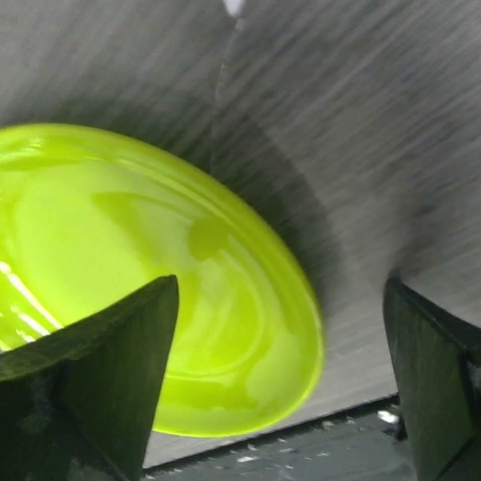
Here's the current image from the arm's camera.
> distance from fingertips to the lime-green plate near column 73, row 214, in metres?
0.077 metres
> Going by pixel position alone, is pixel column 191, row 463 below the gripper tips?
yes
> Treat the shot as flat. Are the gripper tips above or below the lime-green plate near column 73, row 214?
below
